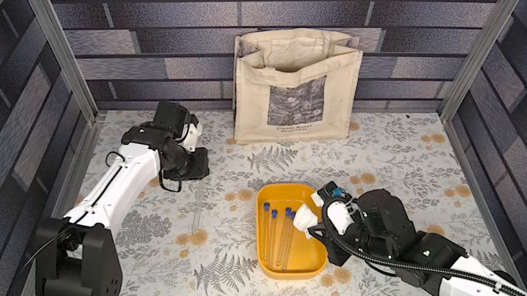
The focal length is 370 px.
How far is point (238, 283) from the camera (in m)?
0.880
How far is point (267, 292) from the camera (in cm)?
86.7
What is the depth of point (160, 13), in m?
1.003
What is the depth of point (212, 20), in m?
1.024
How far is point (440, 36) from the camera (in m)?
1.067
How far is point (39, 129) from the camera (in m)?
0.980
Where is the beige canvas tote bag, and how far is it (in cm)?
(289, 84), 94.9 cm
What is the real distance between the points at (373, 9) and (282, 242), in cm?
66.8
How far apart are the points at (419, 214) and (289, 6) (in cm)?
66.1
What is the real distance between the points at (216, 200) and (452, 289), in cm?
63.2
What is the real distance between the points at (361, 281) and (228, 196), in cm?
40.2
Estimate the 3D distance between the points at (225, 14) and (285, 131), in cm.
37.6
